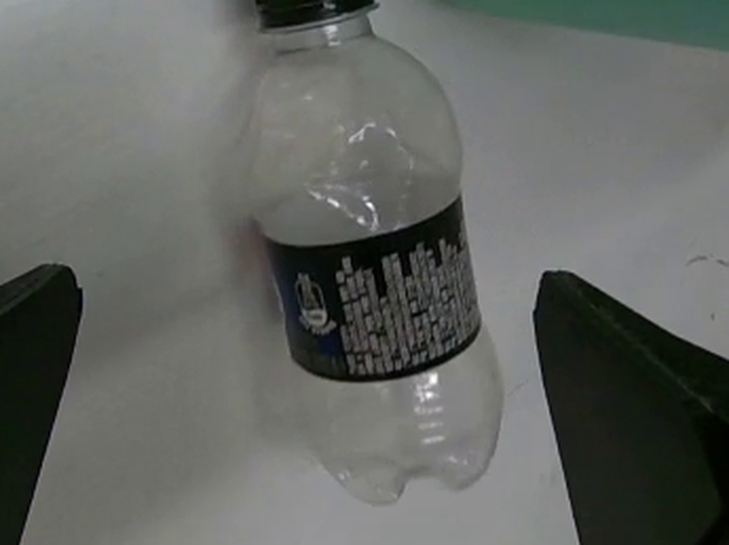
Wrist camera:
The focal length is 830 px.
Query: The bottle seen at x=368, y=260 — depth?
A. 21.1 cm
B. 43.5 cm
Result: A. 21.1 cm
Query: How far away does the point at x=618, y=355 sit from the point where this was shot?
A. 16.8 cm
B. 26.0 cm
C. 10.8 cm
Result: C. 10.8 cm
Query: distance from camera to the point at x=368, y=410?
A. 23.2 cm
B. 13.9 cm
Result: A. 23.2 cm
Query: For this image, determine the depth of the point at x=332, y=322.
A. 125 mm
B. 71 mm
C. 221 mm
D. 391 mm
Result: C. 221 mm
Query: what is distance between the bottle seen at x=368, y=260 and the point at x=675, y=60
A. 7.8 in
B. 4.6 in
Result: A. 7.8 in
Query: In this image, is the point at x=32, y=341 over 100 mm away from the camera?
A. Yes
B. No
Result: A. Yes
